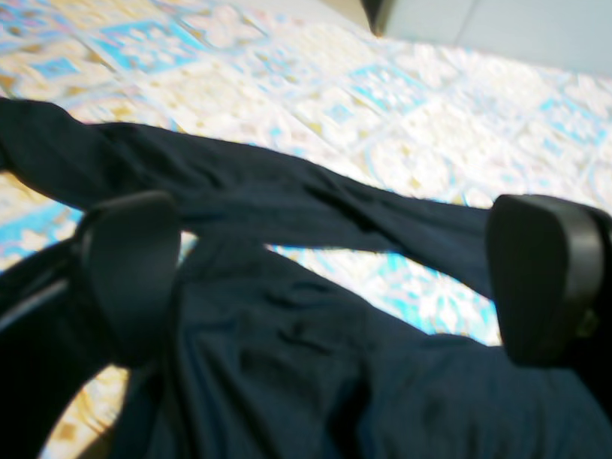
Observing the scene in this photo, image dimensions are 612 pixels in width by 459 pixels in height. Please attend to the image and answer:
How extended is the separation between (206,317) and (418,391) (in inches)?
4.92

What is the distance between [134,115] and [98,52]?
0.324 feet

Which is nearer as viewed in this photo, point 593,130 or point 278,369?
point 278,369

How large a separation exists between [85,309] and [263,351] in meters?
0.166

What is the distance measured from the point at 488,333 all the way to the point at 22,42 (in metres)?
0.464

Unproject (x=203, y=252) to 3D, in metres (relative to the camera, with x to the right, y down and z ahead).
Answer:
(-0.065, 0.015, 0.270)

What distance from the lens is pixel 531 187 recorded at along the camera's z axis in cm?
38.4

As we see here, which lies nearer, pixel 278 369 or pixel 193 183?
pixel 278 369

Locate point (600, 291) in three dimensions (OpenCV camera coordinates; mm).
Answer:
(48, 10, 61)

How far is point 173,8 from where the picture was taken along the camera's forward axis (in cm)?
49.2

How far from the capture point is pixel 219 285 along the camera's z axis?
0.813 ft

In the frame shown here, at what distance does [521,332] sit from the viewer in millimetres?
73

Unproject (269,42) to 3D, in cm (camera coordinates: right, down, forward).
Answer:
(-4.0, -21.4, 48.3)

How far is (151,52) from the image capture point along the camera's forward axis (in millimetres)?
425

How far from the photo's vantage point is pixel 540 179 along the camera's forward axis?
396 mm

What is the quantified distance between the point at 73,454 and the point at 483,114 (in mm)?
473

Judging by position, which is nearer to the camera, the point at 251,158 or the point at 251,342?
the point at 251,342

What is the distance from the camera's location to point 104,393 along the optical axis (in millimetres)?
211

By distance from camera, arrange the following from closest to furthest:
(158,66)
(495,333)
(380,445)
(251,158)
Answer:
(380,445), (495,333), (251,158), (158,66)

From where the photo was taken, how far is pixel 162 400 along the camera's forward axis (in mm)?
209

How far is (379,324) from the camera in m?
0.242

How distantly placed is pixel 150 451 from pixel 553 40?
0.671 meters

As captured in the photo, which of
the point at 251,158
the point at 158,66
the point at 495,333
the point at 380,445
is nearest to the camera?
the point at 380,445
